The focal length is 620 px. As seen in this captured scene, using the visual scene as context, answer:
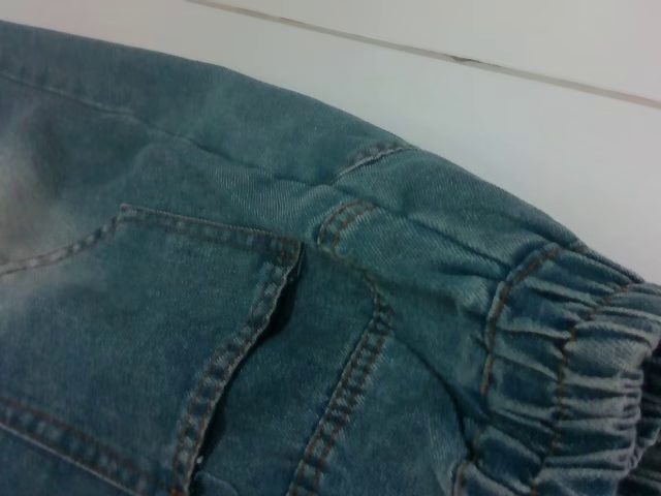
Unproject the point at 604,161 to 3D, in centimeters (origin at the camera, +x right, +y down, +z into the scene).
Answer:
(11.4, -3.7, 26.9)

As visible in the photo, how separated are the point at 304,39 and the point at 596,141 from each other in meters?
0.17

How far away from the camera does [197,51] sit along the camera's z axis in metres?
0.36

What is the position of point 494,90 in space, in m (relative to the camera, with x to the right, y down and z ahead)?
(0.075, -0.076, 0.301)

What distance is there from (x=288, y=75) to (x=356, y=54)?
38mm

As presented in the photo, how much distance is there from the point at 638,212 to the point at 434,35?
138 millimetres

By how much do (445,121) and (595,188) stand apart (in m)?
0.07

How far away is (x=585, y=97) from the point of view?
0.29 meters

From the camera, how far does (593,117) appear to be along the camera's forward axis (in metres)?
0.28

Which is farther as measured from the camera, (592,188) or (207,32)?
(207,32)

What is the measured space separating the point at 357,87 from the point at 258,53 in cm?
6.5

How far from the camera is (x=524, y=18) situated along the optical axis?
0.31 m

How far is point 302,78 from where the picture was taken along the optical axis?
33.1 centimetres

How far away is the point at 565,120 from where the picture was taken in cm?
28.4

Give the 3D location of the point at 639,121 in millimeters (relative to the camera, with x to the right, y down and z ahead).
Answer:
(131, -55, 274)

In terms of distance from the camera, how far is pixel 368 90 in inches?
12.52

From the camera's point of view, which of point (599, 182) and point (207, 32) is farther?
point (207, 32)

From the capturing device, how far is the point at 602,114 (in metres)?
0.28

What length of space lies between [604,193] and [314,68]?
160 mm

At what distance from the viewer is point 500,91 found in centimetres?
30.0
